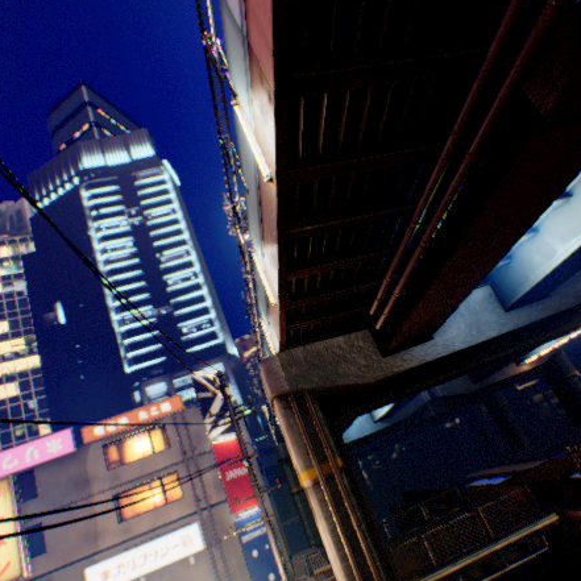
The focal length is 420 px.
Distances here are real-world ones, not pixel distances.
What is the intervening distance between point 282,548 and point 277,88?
86.5ft

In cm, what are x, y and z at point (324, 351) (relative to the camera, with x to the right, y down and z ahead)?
(129, 228, 1532)

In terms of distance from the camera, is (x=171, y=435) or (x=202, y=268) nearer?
(x=171, y=435)

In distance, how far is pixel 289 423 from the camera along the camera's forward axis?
14.6m

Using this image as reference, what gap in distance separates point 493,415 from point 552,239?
171 feet

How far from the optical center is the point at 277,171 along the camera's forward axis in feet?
24.0

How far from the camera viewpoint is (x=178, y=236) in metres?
65.3

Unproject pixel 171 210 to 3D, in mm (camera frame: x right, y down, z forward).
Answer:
(-17882, -11864, 67467)

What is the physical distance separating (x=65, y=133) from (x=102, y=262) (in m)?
38.0

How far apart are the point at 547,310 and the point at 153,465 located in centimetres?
2235

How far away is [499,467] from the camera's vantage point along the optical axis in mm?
32969

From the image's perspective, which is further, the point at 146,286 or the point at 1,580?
the point at 146,286

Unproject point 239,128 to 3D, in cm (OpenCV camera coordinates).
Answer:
(-102, -327, 915)

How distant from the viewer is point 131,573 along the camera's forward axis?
859 inches

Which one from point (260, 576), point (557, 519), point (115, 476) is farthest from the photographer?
point (115, 476)

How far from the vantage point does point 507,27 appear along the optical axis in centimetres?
576

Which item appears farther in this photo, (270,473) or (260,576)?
(270,473)

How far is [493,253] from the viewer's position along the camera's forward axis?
10.0 meters

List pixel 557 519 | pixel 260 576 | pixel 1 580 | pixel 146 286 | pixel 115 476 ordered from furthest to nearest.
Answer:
1. pixel 146 286
2. pixel 115 476
3. pixel 260 576
4. pixel 557 519
5. pixel 1 580

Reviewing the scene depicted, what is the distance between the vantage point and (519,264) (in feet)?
48.2

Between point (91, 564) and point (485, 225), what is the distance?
2582cm

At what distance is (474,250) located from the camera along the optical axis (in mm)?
9438

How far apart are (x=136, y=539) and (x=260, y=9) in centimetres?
2575
